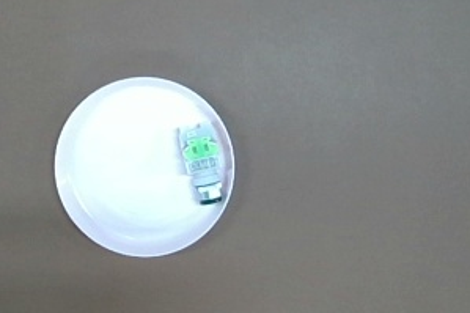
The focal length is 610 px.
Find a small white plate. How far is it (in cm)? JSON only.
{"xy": [124, 191], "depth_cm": 63.7}
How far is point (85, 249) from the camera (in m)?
0.652
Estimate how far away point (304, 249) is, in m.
0.650
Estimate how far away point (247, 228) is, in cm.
64.8
